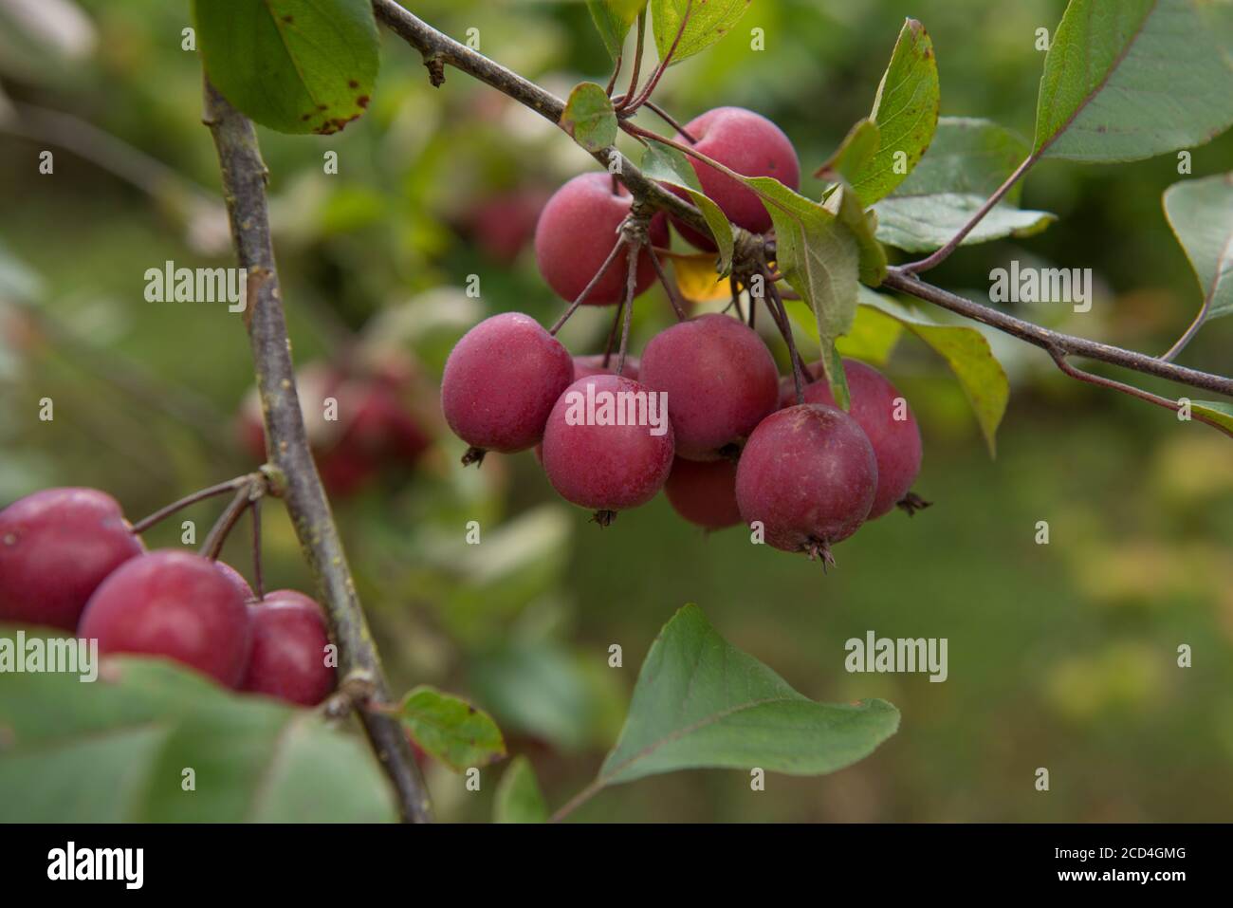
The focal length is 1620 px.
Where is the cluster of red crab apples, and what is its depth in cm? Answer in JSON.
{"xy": [682, 381], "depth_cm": 30.4}
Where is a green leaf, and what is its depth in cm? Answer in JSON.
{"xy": [732, 714], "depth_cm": 30.2}
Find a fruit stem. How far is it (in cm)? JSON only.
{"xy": [189, 501], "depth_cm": 30.0}
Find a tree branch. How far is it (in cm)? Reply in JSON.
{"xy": [296, 451], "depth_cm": 31.2}
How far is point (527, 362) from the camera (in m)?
0.304
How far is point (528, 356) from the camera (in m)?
0.304
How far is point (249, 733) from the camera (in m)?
0.243
